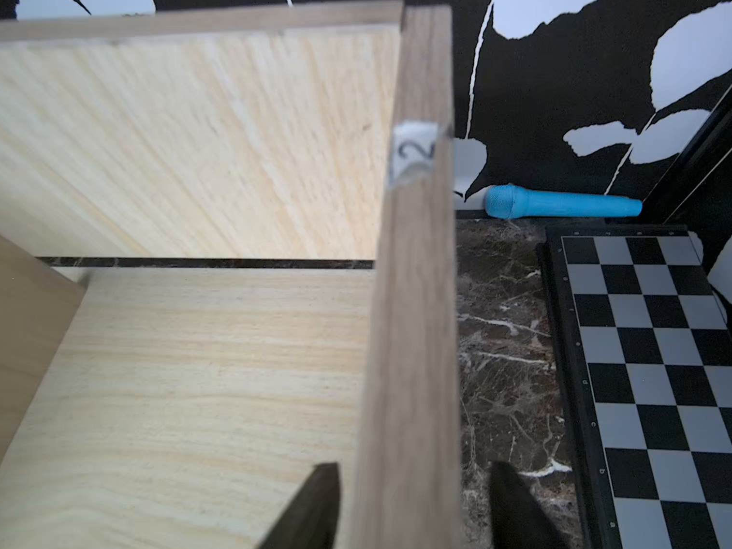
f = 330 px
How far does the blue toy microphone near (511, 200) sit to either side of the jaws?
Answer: Right: 14.5 centimetres.
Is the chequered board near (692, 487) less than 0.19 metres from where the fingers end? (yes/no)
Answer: No.
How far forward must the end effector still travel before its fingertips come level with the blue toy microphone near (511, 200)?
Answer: Approx. 41.1 centimetres.
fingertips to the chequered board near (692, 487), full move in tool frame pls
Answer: Right: 26.0 centimetres, down: 19.9 centimetres, forward: 13.1 centimetres.
